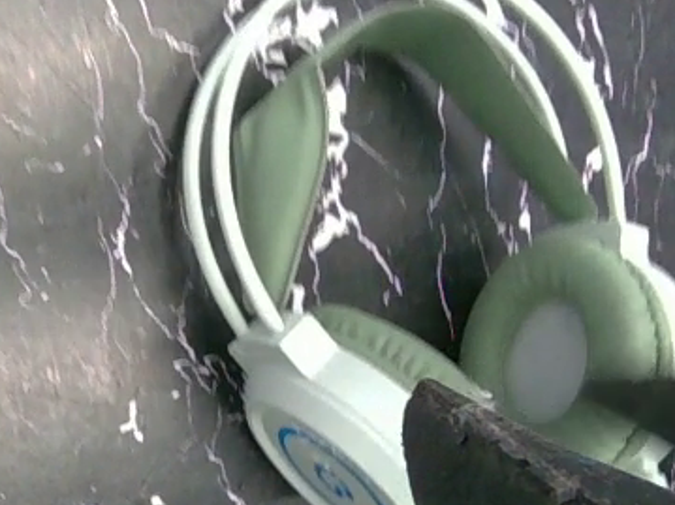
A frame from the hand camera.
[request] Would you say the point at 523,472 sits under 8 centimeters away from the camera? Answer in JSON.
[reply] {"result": false}
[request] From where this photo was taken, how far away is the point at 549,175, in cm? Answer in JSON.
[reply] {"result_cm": 37}
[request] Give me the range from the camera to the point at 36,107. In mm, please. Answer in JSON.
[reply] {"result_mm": 274}
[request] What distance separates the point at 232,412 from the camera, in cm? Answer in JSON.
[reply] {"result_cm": 33}
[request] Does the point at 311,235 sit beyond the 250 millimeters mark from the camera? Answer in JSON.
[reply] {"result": true}
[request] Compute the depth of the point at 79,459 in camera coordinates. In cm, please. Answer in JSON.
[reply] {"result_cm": 29}
